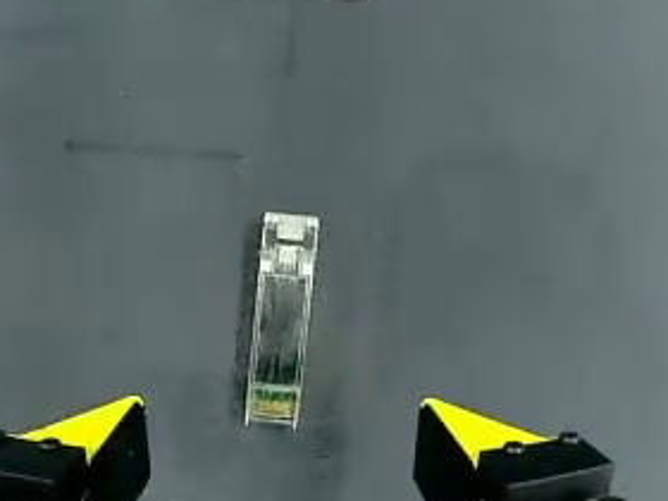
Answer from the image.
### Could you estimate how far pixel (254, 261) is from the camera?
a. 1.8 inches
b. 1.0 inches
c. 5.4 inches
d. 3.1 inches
c

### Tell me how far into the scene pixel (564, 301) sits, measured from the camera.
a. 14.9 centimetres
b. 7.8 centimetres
a

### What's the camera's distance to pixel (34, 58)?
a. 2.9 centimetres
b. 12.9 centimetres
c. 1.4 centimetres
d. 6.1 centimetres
b

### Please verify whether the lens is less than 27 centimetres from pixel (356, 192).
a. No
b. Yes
b

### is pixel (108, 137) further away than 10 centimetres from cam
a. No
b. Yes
b

